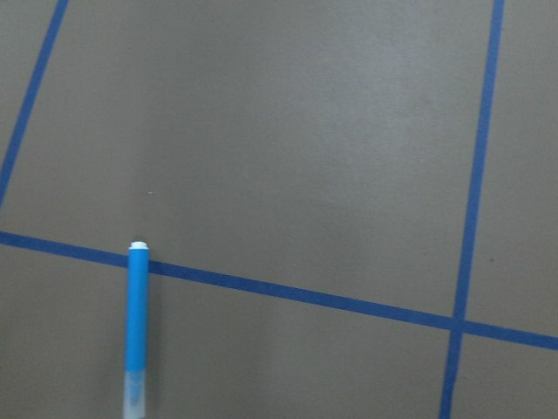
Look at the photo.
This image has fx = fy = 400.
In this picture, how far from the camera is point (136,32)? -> 368mm
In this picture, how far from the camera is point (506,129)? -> 353mm
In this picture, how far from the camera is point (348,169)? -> 345mm
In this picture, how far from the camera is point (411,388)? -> 313mm
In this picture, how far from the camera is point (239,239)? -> 333mm
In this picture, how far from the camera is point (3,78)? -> 359mm
